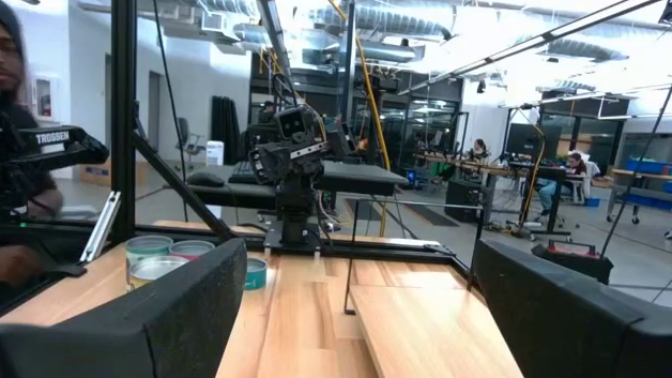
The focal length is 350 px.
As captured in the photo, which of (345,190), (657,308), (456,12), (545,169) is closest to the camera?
(657,308)

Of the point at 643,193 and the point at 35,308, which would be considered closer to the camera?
the point at 35,308

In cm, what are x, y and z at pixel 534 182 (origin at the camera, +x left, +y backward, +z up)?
(-221.8, -387.4, 7.1)

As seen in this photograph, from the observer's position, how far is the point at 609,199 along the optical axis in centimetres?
492.7

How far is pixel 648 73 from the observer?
178.71 inches

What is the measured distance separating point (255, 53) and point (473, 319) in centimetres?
494.4

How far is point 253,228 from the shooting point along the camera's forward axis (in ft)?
2.962

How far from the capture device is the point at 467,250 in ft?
10.951

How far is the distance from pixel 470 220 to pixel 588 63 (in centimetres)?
276.7

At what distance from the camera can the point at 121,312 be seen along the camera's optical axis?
6.1 cm

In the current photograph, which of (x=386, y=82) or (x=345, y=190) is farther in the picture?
(x=386, y=82)

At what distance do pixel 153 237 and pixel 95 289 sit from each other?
11.6cm

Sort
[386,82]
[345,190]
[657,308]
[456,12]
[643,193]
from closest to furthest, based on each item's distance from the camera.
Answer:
[657,308] → [345,190] → [386,82] → [456,12] → [643,193]

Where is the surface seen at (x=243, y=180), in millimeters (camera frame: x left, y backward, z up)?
(316, -1181, 29)

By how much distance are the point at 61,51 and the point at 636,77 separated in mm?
7339

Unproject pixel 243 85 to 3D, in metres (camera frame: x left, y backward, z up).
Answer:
(1.289, -4.815, 1.441)

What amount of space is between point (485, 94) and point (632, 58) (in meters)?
1.809

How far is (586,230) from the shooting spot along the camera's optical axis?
4202 mm

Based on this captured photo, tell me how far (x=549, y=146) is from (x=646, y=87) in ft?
6.601

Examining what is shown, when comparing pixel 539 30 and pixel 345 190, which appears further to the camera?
pixel 539 30

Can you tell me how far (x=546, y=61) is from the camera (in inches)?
190.29

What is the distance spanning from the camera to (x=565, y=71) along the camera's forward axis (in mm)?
4852

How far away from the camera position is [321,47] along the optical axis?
477.1cm
